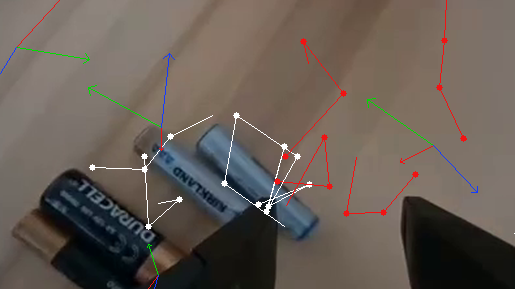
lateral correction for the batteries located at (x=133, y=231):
left
